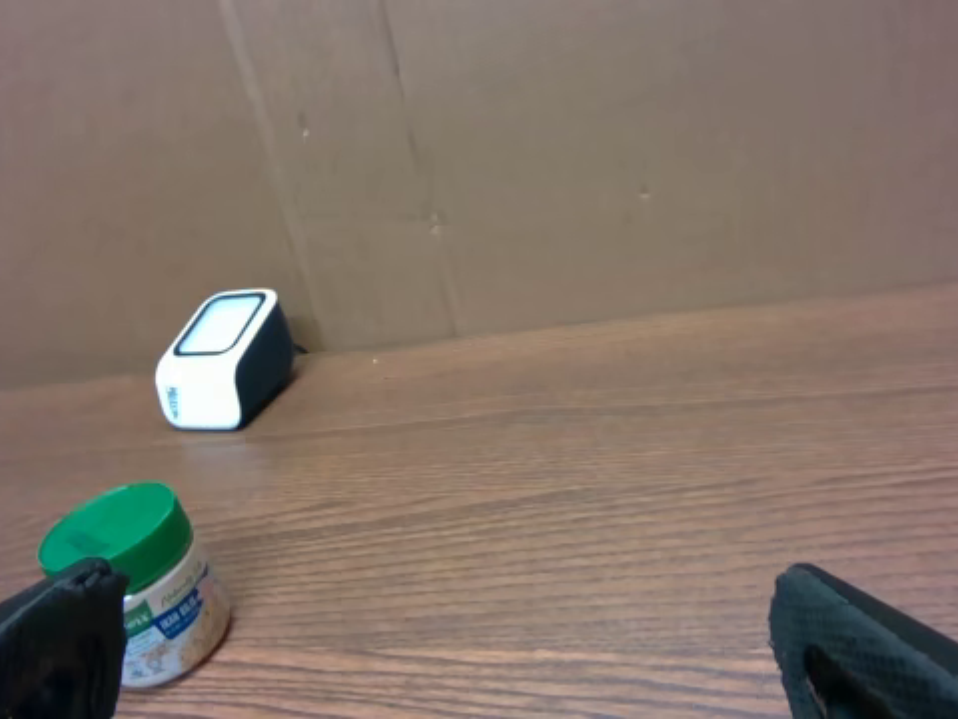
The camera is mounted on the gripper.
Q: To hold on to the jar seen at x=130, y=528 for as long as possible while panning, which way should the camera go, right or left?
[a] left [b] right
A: [a] left
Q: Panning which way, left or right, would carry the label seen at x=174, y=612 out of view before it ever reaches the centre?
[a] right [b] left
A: [a] right
